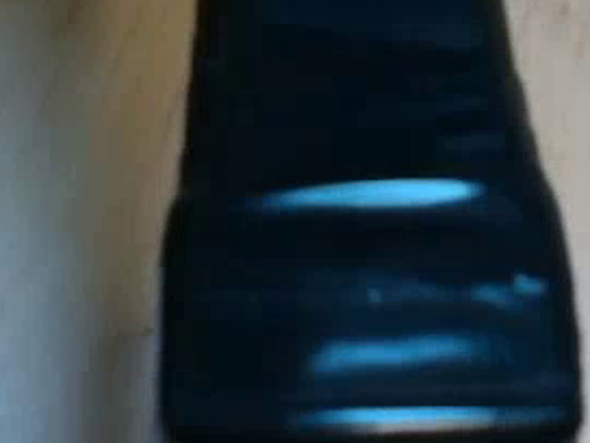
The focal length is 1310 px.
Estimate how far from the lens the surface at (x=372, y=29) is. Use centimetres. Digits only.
9.2
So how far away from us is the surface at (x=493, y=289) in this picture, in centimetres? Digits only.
8.2
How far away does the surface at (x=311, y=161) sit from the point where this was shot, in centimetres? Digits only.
8.6
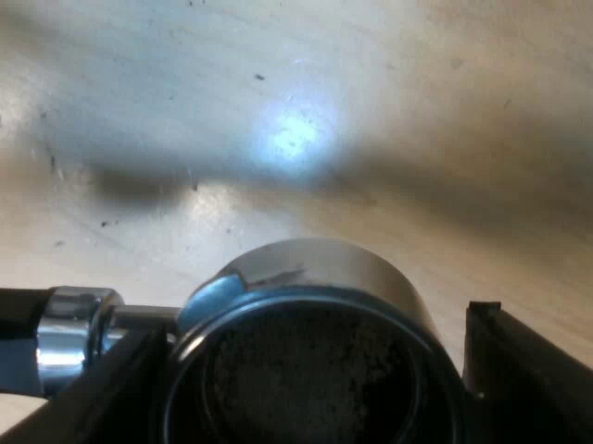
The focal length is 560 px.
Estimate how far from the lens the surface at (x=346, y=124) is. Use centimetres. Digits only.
25.1
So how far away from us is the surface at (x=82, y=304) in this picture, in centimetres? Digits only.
12.5
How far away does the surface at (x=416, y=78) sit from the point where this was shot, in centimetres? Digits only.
24.3
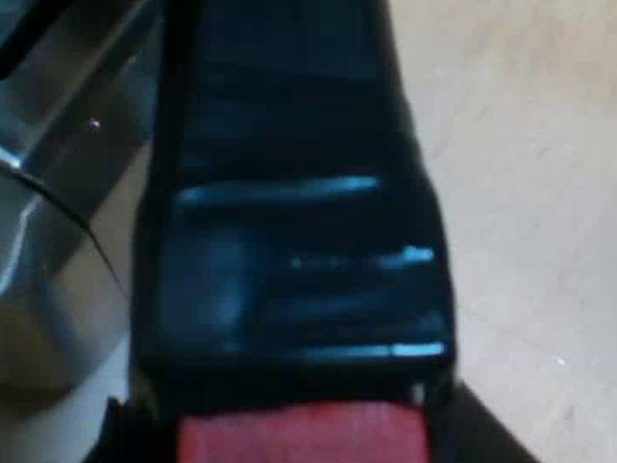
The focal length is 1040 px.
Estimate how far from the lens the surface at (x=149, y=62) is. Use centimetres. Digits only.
19.3
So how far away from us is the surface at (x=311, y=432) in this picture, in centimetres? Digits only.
8.2
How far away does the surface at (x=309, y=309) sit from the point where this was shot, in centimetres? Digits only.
8.3
